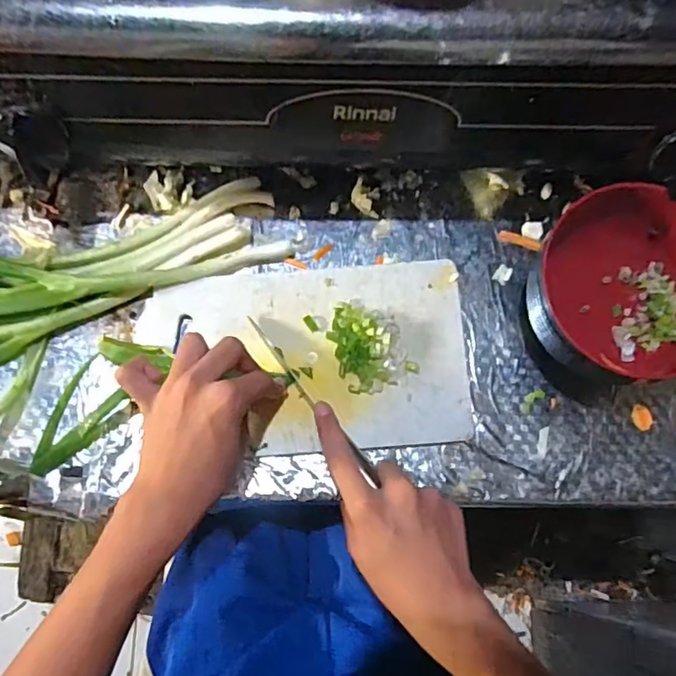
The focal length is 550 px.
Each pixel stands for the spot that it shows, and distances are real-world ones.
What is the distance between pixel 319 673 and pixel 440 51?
44.3cm

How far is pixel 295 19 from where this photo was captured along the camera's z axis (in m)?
0.339

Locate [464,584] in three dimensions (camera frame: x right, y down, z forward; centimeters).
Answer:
(8.1, 16.0, 33.5)

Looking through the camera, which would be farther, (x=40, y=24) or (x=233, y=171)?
(x=233, y=171)

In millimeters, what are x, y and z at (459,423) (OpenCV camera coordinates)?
(94, 72, 434)

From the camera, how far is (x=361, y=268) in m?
0.471

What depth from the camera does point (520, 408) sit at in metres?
0.452

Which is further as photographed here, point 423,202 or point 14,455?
point 423,202

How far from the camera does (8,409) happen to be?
16.36 inches

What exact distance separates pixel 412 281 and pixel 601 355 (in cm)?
16.1

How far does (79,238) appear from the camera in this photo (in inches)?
18.06

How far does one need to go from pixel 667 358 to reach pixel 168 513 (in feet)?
1.276

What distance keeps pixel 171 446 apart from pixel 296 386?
11.8 centimetres

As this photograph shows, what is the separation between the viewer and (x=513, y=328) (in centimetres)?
47.4

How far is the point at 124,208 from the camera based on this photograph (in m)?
0.479

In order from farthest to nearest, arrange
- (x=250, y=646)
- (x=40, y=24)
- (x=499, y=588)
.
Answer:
(x=499, y=588), (x=250, y=646), (x=40, y=24)

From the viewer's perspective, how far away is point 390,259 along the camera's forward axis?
481 mm

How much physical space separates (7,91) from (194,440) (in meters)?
0.251

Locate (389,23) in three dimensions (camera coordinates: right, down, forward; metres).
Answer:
(0.026, -0.164, 0.347)

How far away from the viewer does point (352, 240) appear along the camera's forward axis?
48.8 cm

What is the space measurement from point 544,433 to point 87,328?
0.377 m

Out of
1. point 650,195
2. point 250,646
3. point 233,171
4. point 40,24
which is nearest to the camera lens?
point 40,24

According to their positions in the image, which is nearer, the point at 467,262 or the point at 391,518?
the point at 391,518
